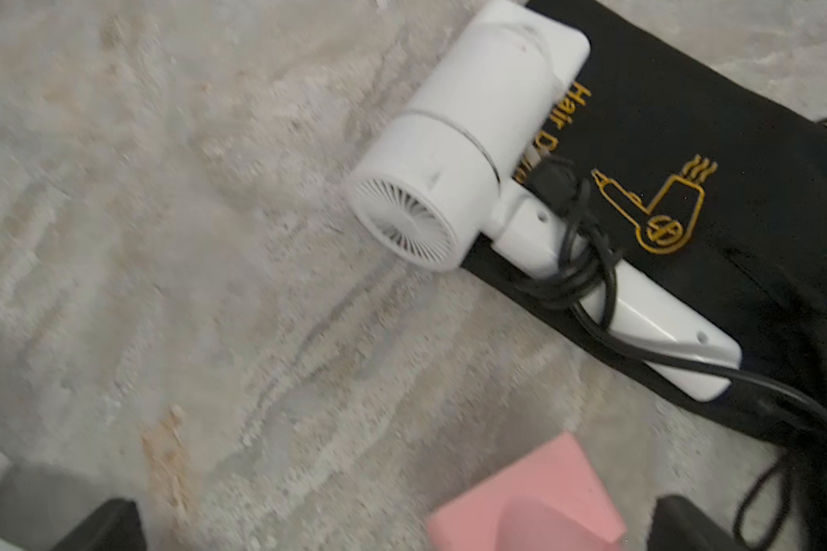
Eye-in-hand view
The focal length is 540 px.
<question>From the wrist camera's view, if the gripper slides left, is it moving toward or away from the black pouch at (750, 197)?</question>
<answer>Away from</answer>
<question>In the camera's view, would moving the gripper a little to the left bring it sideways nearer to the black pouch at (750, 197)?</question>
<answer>No</answer>
